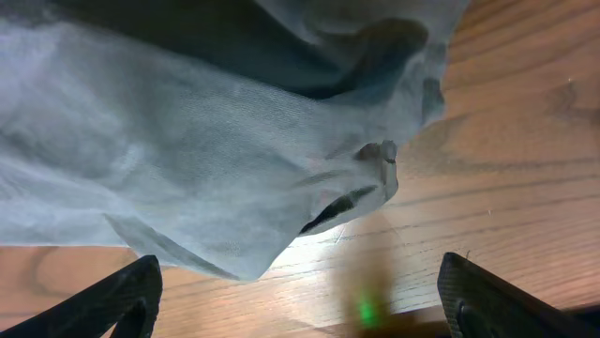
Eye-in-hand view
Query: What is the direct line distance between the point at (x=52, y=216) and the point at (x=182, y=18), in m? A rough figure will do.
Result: 0.17 m.
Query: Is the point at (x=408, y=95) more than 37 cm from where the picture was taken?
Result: No.
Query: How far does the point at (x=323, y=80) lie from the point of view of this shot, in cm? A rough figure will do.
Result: 16 cm.
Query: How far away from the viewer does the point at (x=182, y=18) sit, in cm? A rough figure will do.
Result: 15 cm.
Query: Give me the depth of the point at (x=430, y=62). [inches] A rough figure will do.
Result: 6 in.
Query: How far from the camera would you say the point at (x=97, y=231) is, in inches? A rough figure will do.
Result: 9 in.
